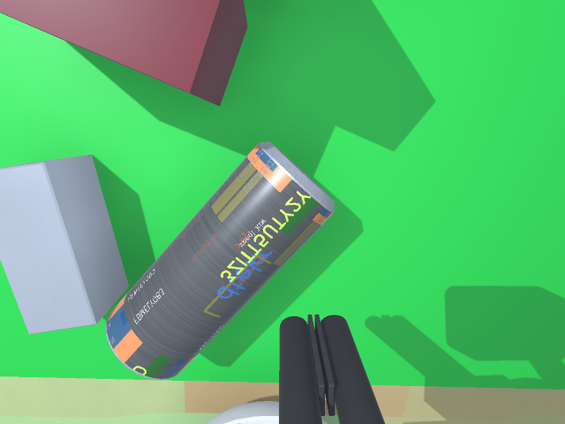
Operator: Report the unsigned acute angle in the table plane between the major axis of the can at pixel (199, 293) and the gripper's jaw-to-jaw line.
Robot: 46°
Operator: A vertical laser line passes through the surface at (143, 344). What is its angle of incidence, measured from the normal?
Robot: 10°
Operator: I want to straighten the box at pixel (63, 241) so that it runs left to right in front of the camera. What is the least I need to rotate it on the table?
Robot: 82°
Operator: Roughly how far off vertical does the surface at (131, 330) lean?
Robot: 59°
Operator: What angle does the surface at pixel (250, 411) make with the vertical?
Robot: 23°
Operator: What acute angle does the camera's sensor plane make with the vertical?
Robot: 75°
